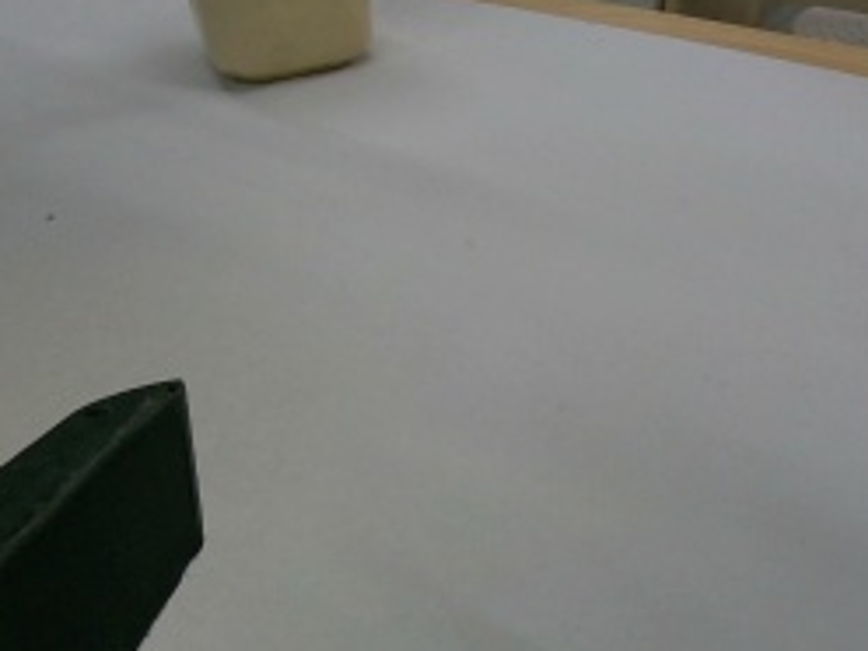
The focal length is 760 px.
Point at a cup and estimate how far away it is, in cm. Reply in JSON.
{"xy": [271, 1], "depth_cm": 34.7}
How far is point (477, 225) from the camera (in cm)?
27.3
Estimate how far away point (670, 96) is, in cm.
34.6
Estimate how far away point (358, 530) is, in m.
0.18
